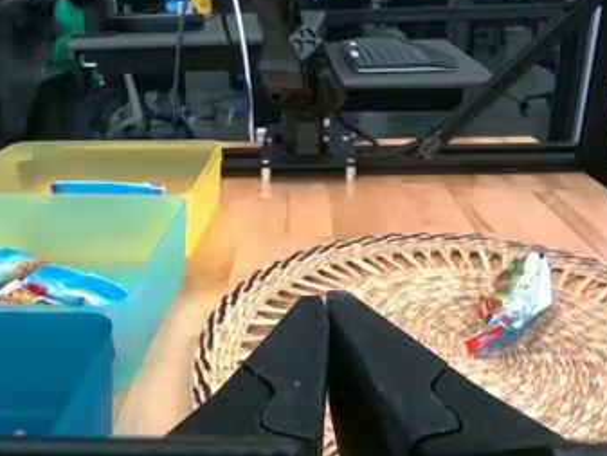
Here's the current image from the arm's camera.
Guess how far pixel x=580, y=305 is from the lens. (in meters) Pixel x=580, y=305 sits about 0.447 m away.
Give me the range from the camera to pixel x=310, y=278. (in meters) About 0.492 m from the camera.
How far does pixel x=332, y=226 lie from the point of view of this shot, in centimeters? I'd estimate 61.3 cm.
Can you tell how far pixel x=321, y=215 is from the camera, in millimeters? Roughly 640 mm.
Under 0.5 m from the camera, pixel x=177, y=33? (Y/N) N
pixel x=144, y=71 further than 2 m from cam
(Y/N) N
